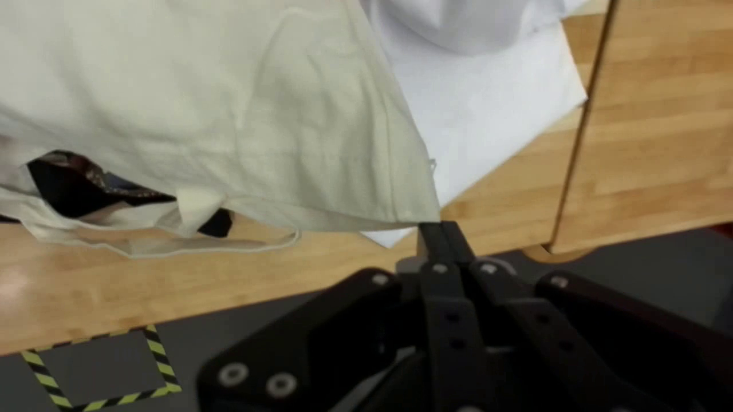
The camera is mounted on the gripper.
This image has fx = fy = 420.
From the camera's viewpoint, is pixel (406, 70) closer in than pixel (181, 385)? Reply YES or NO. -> YES.
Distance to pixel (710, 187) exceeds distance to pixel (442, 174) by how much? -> Something like 6.9 in.
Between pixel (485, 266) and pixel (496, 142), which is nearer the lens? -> Going with pixel (485, 266).
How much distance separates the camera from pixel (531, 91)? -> I'd say 18.3 in.
